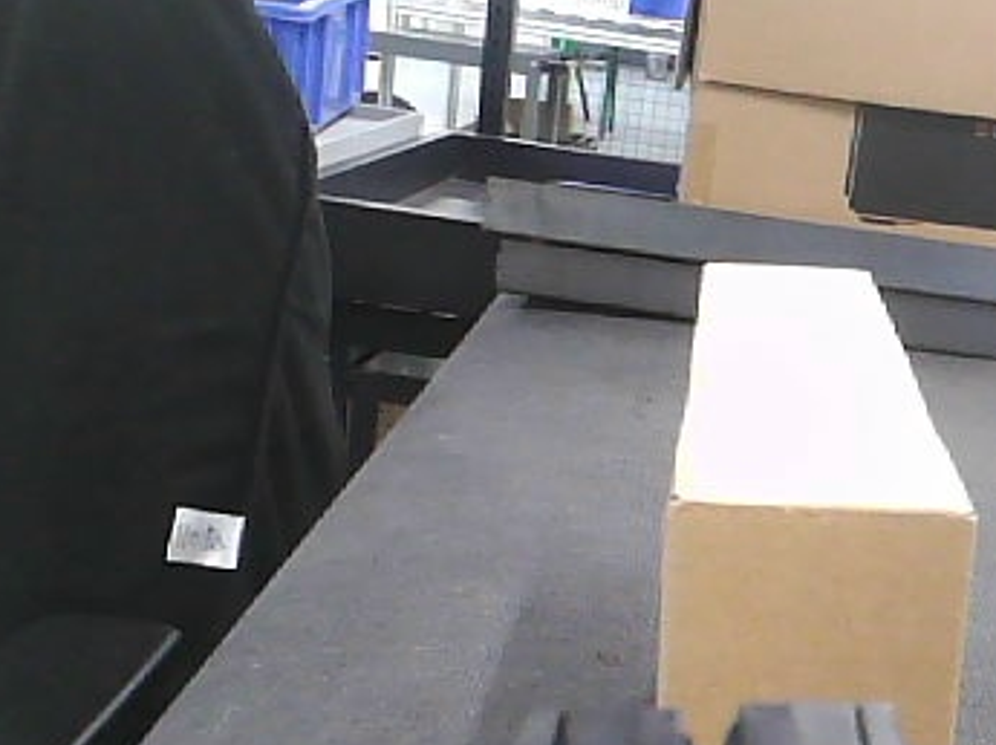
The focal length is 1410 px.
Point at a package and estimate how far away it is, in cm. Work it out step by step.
Position in the image: (818, 547)
Opposite edges: (667, 512), (974, 543)
Span in the image = sqrt((974 - 667)^2 + (543 - 512)^2) = 309 px
Real span ≈ 5.1 cm
Distance from the camera = focal length * real span / span in the image = 1410 * 5.1 / 309 = 23.3 cm
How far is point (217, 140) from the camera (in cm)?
82.0
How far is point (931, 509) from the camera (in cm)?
23.2
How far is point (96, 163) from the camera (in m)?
0.78
